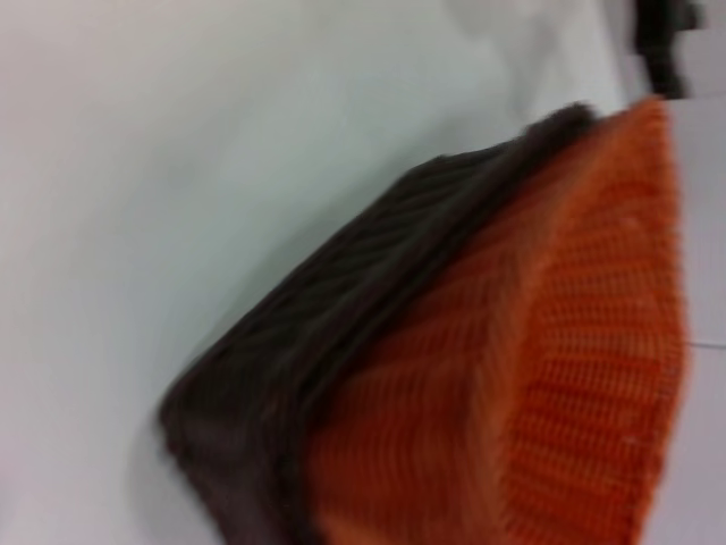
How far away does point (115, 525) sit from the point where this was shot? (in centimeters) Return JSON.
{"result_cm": 27.0}

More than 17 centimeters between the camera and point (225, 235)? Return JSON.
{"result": true}

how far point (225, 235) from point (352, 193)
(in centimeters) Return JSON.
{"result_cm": 8.5}

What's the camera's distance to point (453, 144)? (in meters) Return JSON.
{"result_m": 0.431}

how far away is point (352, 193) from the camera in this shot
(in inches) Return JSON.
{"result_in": 14.3}

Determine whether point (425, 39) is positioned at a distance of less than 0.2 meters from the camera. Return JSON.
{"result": false}

